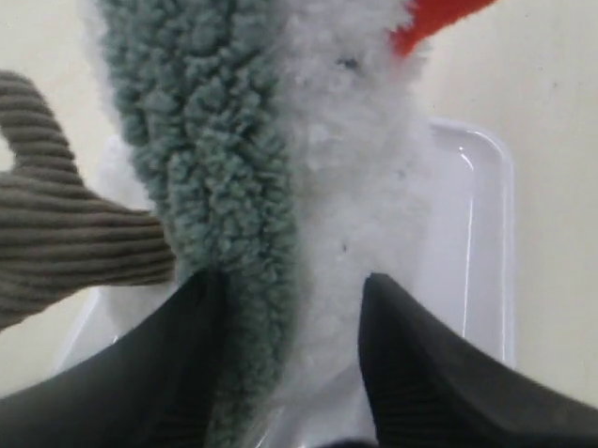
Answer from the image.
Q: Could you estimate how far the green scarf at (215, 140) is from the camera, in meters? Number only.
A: 0.096
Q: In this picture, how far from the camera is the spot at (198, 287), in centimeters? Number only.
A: 10.4
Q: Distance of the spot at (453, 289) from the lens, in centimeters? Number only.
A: 24.4
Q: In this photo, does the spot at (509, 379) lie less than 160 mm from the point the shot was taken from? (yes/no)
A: Yes.
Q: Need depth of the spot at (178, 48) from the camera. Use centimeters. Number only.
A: 8.9
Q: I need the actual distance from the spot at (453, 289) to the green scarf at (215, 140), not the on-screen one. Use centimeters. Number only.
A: 18.5
